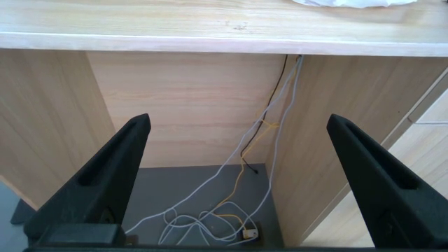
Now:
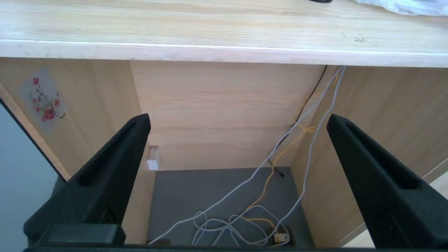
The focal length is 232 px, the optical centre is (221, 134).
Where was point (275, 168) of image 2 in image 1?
[248, 165]
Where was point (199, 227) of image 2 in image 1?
[168, 223]
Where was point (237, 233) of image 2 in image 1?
[206, 229]
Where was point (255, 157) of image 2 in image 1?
[229, 154]
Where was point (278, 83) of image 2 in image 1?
[240, 79]
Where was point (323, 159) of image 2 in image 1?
[288, 155]
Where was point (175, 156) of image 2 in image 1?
[147, 152]
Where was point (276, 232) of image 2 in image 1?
[244, 227]
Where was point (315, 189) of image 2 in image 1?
[283, 185]
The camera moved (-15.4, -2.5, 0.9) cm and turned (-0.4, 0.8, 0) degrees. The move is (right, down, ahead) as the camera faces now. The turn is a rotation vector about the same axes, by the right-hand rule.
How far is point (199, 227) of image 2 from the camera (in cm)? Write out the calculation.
In image 1: (168, 223)
Lens distortion: small
Corrected for the turn = (168, 223) rotated by (0.4, -0.8, 0) degrees = (165, 221)
Disparity in x = 165 − 199 = -34 px
Pixels from centre = 165 − 221 = -56 px
Depth = (focal length × move right − pixels from centre × move ahead) ÷ disparity = (232 × (-15.4) − (-56) × 0.9) ÷ (-34) = (-3572.8 − (-50.4)) ÷ (-34) = -3522.4 ÷ (-34) = 103.6 cm
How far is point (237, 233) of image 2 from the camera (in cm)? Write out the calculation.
In image 1: (206, 229)
Lens distortion: small
Corrected for the turn = (206, 229) rotated by (0.4, -0.8, 0) degrees = (203, 227)
Disparity in x = 203 − 237 = -34 px
Pixels from centre = 203 − 221 = -18 px
Depth = (focal length × move right − pixels from centre × move ahead) ÷ disparity = (232 × (-15.4) − (-18) × 0.9) ÷ (-34) = (-3572.8 − (-16.2)) ÷ (-34) = -3556.6 ÷ (-34) = 104.6 cm
